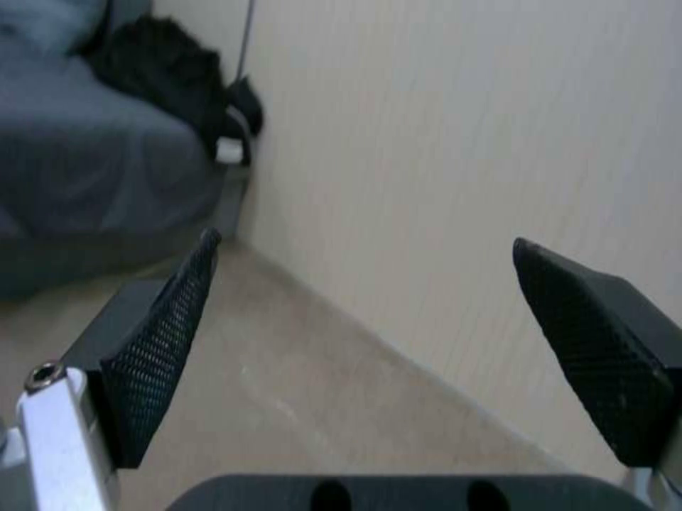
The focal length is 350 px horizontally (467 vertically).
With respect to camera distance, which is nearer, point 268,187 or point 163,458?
point 163,458

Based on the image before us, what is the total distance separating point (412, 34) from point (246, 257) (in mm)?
681

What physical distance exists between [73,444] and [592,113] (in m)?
0.94

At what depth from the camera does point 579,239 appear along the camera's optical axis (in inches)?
30.74

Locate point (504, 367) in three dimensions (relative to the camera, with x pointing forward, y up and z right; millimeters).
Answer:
(877, -211, 411)

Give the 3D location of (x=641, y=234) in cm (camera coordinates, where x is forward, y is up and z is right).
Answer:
(73.3, 3.5, 64.0)

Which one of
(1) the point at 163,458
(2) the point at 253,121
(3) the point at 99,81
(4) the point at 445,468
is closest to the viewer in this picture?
(1) the point at 163,458

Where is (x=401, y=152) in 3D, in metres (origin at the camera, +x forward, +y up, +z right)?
(0.922, 0.207, 0.158)

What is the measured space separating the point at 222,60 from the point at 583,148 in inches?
40.55

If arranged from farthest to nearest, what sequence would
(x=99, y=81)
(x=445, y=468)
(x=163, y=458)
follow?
(x=99, y=81)
(x=445, y=468)
(x=163, y=458)

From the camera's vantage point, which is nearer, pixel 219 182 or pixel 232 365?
pixel 232 365

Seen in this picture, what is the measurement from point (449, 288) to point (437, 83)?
0.39 meters

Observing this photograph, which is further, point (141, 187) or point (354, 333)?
point (354, 333)

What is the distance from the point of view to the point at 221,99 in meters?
1.03

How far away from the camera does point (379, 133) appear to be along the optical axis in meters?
0.94

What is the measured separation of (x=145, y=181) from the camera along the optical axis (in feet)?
2.49

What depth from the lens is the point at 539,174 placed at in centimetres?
79.8

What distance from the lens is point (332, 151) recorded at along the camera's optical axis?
3.292ft

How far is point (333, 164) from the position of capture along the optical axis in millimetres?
1007

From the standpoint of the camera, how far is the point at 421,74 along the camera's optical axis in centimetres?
87.8

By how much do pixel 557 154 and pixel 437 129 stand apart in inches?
10.70

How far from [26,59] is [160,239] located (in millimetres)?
418

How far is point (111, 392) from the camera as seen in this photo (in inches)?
2.95
